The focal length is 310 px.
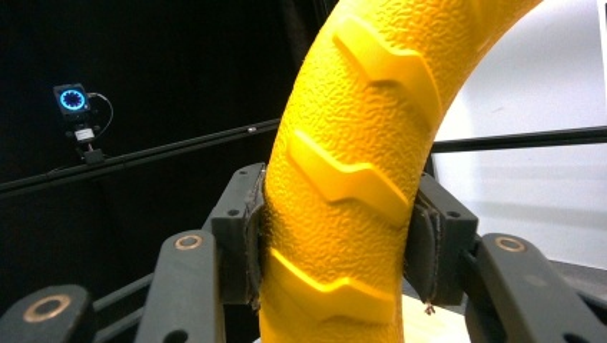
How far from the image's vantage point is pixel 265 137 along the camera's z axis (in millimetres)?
1278

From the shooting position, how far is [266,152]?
1.291 m

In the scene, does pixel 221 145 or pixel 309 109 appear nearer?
pixel 309 109

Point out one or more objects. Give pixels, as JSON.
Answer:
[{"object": "yellow ring", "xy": [344, 177]}]

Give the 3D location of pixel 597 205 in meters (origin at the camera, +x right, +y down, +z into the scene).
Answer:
(1.196, 0.138, 1.255)

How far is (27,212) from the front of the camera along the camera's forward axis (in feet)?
2.841

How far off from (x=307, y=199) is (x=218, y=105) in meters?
1.181

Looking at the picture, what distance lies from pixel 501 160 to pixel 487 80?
0.389 meters

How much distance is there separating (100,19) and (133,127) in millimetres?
335

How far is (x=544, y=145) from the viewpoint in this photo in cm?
89.0

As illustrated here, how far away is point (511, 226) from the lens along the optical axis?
60.10 inches

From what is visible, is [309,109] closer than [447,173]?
Yes

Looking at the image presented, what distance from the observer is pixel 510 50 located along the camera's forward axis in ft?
4.418

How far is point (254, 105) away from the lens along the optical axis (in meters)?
1.270

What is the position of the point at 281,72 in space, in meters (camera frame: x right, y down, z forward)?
(-0.093, -0.428, 1.342)

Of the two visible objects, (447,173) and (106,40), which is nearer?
(106,40)

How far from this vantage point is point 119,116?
977mm

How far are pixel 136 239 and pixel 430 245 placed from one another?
1148 millimetres
